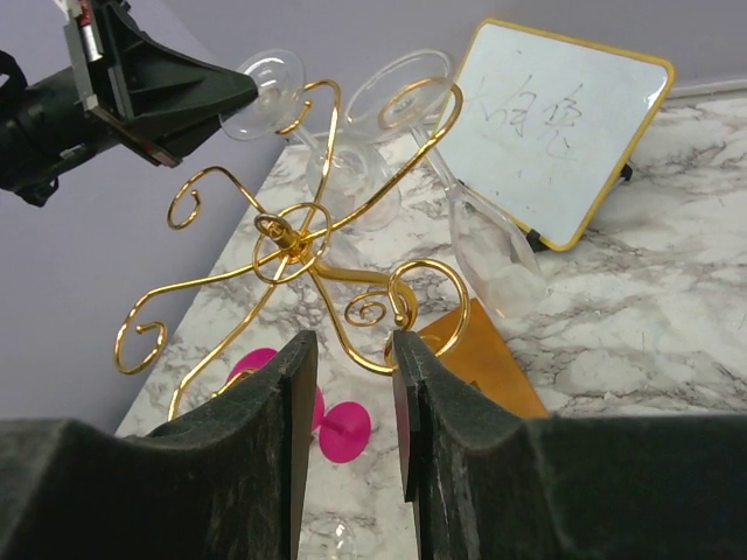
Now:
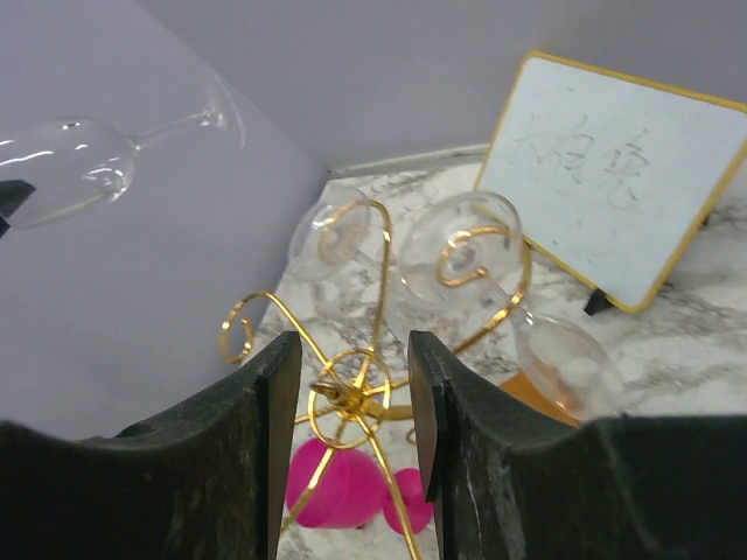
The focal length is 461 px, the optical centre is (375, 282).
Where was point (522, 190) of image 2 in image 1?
[470, 146]
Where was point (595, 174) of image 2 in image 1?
[536, 127]
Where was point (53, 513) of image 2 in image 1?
on the gripper
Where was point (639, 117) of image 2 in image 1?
[575, 74]
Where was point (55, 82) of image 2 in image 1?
out of view
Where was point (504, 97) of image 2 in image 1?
[459, 65]
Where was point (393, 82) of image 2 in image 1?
[357, 43]
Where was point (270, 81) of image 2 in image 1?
[235, 34]
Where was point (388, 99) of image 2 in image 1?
[350, 61]
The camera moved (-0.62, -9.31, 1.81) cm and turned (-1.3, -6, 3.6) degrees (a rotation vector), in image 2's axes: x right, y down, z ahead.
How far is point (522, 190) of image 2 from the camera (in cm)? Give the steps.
Same point in image 1: (470, 146)
Lens distortion: small
Corrected for the turn = (470, 146) rotated by (1.3, 6, -3.6) degrees = (513, 123)
Disparity in y = 123 - 190 = -67 px
Pixels from centre = 123 - 282 = -159 px
Depth = (focal length * move down - pixels from centre * move ahead) / disparity = (461 * (-9.31) - (-159) * 1.81) / (-67) = (-4291.91 - (-287.79)) / (-67) = -4004.12 / (-67) = 59.8 cm
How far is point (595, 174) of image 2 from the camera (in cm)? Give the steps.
Same point in image 1: (536, 127)
Lens distortion: small
Corrected for the turn = (536, 127) rotated by (1.3, 6, -3.6) degrees = (583, 96)
Disparity in y = 96 - 174 = -78 px
Pixels from centre = 96 - 282 = -186 px
Depth = (focal length * move down - pixels from centre * move ahead) / disparity = (461 * (-9.31) - (-186) * 1.81) / (-78) = (-4291.91 - (-336.66)) / (-78) = -3955.25 / (-78) = 50.7 cm
